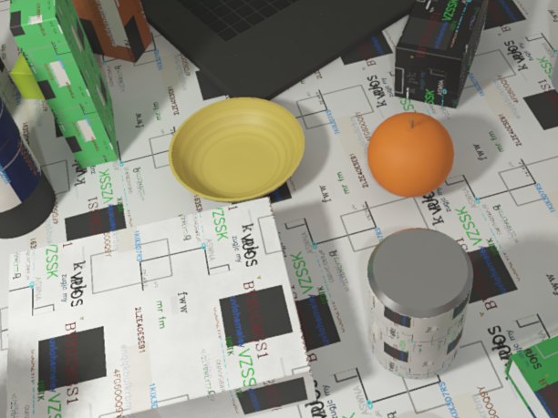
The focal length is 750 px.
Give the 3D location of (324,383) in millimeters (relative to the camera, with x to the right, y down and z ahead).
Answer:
(36, 139, 592)

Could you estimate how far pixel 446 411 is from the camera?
0.568 m

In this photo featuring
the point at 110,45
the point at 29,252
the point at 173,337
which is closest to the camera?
the point at 173,337

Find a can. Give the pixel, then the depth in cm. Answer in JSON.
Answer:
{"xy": [418, 301], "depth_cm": 50.3}

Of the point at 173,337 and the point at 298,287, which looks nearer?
the point at 173,337

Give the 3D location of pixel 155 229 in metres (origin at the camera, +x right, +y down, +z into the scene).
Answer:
(-0.103, 0.018, 0.629)

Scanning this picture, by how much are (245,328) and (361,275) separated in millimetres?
132

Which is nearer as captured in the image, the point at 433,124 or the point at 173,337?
the point at 173,337

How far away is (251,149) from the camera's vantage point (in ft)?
2.437

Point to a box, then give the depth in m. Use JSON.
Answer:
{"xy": [66, 72], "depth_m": 0.660}

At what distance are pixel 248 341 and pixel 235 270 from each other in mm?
64

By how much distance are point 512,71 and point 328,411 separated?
0.415 metres

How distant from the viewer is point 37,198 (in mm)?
701

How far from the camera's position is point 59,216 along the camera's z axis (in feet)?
2.374

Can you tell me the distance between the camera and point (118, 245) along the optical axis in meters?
0.623

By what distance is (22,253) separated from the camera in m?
0.629

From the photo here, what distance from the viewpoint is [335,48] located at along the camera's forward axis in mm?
806

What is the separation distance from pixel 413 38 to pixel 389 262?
289 mm

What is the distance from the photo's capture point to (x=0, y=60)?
2.640ft
